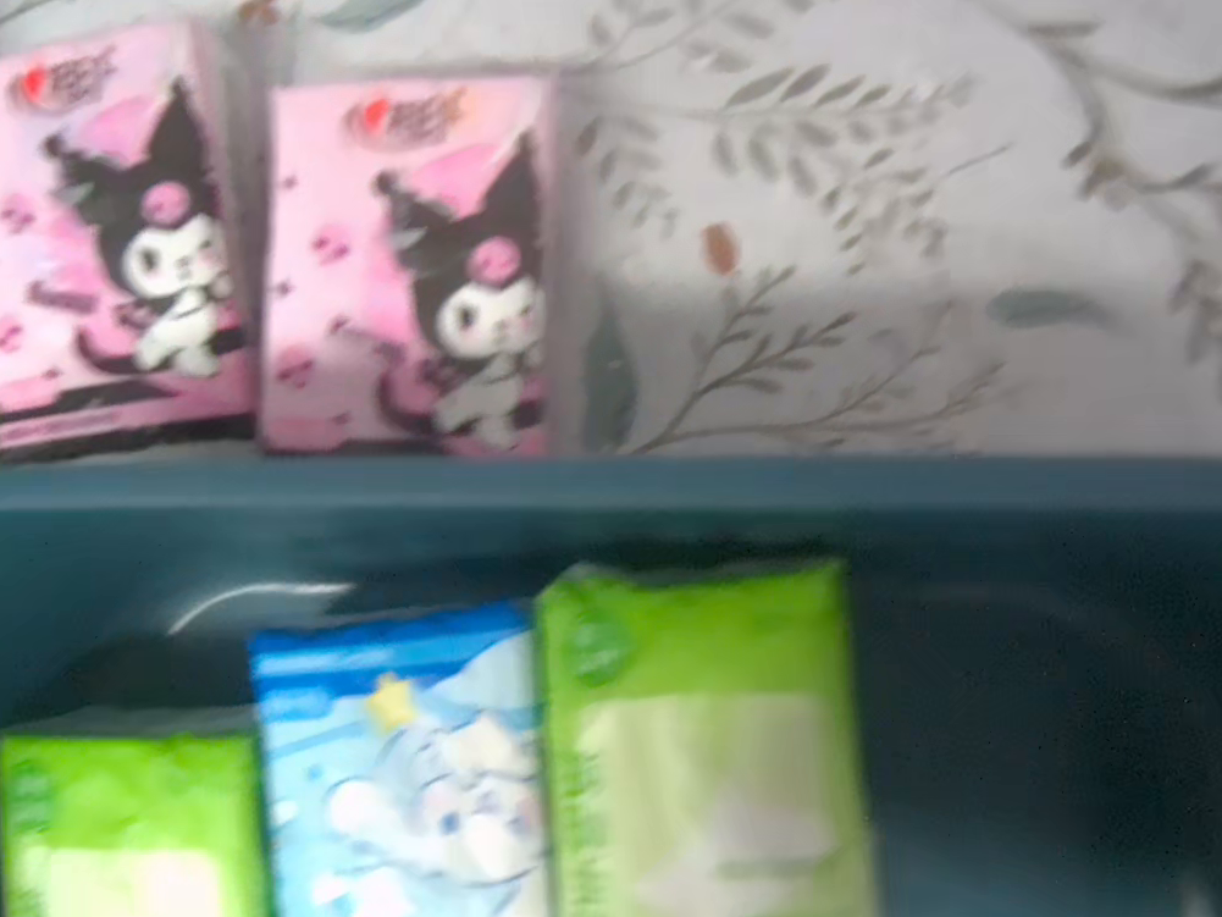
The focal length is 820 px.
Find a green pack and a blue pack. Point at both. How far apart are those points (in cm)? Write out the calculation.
Green pack: pixel (708, 797), depth ≈ 13.0 cm
Blue pack: pixel (398, 711), depth ≈ 13.9 cm
Gap across the image ≈ 5.2 cm
Depth gap = 13.9 − 13.0 = 0.9 cm
Straight-line distance = √(gap across the image² + depth gap²) = √(5.2² + 0.9²) = 5.3 cm
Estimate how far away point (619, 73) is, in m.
0.164
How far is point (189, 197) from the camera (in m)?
0.151
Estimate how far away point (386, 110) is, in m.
0.143
